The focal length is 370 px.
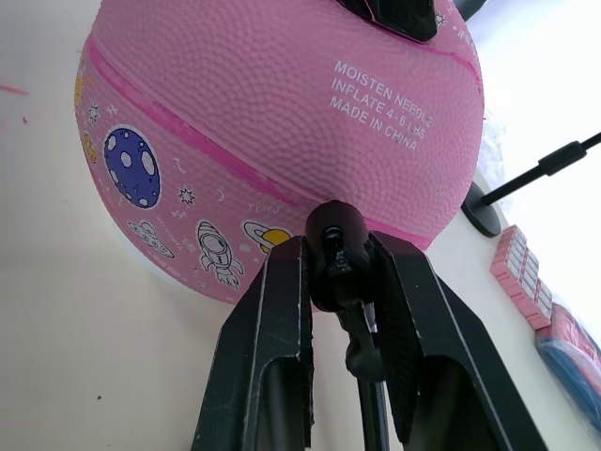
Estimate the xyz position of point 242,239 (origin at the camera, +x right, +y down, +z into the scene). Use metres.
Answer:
(-0.019, 0.005, 0.120)

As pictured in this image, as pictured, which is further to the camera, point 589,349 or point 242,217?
point 589,349

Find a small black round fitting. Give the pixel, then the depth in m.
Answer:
(331, 246), 0.087 m

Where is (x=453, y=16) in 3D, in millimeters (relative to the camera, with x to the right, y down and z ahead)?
(56, -75, 131)

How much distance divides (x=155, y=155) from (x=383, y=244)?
2.93 inches

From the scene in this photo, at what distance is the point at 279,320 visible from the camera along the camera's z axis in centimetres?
6.5

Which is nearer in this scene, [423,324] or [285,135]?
[423,324]

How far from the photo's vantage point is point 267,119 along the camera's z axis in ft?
0.330

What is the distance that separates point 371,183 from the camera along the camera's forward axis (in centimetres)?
11.2

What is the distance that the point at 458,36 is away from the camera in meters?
0.129

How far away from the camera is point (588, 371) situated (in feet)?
1.367

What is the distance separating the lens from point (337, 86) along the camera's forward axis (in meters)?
0.102

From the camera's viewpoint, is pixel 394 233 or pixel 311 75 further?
pixel 394 233

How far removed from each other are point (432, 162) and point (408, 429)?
3.24 inches

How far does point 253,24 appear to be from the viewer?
0.098 meters

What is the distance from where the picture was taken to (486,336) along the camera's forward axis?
0.063m

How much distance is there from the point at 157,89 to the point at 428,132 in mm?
84

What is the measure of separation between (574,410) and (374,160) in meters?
0.497
